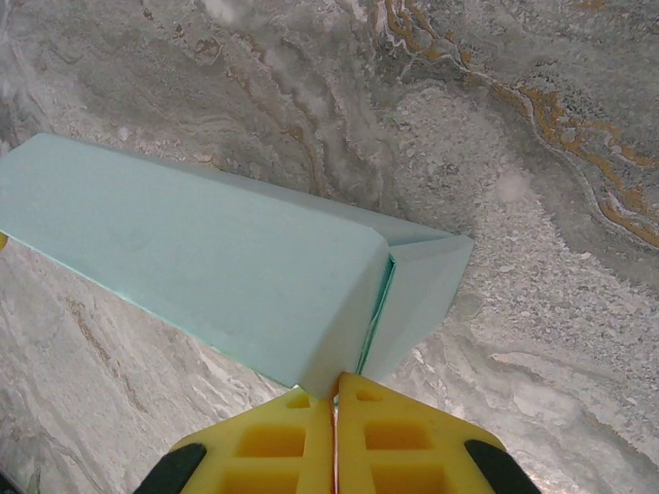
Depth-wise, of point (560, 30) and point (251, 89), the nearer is point (560, 30).
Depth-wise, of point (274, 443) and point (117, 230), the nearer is point (274, 443).
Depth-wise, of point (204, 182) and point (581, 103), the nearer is point (204, 182).
